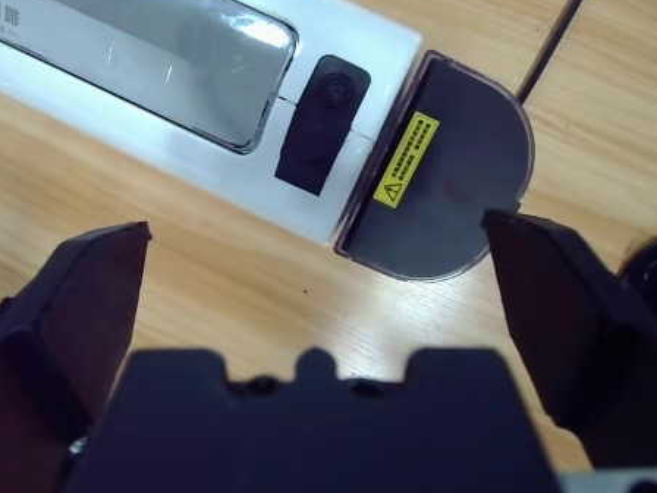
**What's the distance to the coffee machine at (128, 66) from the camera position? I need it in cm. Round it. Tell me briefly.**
Its depth is about 16 cm.

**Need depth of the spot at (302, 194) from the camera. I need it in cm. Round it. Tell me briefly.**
It's 17 cm away.

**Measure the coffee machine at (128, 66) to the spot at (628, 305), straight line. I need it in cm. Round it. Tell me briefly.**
Straight line: 17 cm.

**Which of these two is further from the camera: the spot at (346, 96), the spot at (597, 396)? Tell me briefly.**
The spot at (346, 96) lies farther out.

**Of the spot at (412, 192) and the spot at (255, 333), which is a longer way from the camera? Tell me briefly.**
The farther one is the spot at (255, 333).

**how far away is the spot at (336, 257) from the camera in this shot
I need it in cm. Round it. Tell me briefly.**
About 39 cm from the camera.

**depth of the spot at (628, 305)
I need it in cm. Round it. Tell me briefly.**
8 cm.

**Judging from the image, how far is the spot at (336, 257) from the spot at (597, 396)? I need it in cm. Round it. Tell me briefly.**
I get 31 cm.

